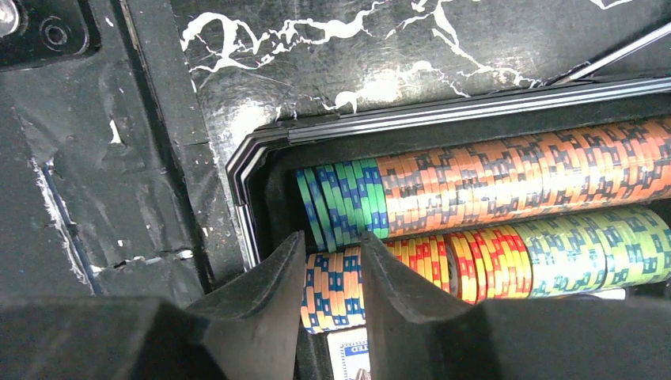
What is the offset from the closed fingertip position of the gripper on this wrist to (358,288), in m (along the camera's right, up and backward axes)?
(0.012, -0.024, -0.008)

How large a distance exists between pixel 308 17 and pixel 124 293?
0.617 ft

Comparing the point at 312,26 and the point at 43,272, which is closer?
the point at 312,26

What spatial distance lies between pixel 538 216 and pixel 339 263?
0.101 meters

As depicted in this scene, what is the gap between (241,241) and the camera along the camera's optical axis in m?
0.141

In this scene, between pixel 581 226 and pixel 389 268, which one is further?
pixel 581 226

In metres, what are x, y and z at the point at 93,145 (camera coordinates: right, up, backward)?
(-0.129, 0.026, -0.180)

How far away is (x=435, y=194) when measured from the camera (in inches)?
5.66

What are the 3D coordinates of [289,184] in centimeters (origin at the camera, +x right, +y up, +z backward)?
(-2.0, 0.4, -15.0)

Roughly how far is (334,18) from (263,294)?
139 mm

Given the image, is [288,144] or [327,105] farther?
[327,105]

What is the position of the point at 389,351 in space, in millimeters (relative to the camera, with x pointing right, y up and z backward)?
(11, -33, -70)

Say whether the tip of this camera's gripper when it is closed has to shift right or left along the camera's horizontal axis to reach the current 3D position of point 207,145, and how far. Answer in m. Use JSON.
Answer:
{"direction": "left", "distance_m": 0.066}

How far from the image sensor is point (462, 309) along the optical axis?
0.067 meters

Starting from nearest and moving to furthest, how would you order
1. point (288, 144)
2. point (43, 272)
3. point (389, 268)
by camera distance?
point (389, 268), point (288, 144), point (43, 272)

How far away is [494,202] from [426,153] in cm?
3.6

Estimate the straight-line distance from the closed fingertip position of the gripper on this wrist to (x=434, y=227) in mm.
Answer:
47

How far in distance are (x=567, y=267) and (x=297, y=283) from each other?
12.7cm

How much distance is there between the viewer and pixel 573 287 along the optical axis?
0.529ft

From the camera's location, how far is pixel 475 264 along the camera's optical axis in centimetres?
15.8

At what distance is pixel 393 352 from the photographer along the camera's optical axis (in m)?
0.066

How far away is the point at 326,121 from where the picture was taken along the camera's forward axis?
0.433ft

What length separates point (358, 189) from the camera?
5.65 inches

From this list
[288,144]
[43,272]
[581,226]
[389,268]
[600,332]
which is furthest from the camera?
[43,272]

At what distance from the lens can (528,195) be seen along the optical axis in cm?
14.6

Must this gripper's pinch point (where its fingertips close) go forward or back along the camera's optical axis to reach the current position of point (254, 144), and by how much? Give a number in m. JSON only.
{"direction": "back", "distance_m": 0.019}

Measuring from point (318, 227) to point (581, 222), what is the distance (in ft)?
0.420
